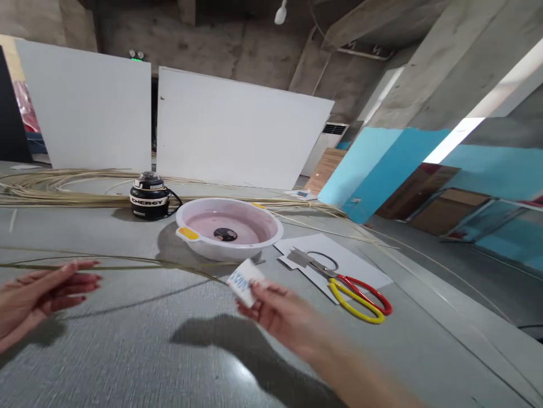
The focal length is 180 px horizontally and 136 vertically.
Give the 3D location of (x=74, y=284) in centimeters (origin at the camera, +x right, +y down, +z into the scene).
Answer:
(-24.1, 13.5, 16.1)

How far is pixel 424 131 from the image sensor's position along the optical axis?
2.469 m

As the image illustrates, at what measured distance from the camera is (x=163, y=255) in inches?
14.80

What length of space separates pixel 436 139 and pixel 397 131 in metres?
0.511

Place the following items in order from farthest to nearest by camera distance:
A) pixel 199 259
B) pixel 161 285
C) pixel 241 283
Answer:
1. pixel 199 259
2. pixel 161 285
3. pixel 241 283

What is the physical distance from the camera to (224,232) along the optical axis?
20.15 inches

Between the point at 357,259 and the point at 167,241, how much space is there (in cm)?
57.1

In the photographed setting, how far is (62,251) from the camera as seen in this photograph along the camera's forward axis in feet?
0.921

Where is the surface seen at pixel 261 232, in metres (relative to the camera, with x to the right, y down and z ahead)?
(-0.035, 0.114, 0.552)

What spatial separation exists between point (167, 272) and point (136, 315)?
0.108 meters

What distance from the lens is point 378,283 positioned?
0.578m

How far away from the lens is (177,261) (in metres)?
0.372

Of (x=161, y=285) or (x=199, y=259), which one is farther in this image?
(x=199, y=259)

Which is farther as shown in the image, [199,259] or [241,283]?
[199,259]

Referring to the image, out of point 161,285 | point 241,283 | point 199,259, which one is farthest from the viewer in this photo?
point 199,259

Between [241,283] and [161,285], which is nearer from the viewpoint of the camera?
[241,283]

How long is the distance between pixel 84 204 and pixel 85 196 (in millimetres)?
40

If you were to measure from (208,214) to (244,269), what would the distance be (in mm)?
377

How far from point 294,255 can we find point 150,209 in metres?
0.453

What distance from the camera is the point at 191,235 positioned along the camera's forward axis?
1.122ft

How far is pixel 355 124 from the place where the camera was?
6919 millimetres

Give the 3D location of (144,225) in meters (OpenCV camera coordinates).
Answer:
(-0.386, 0.092, 0.466)

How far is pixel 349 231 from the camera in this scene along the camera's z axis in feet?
2.734
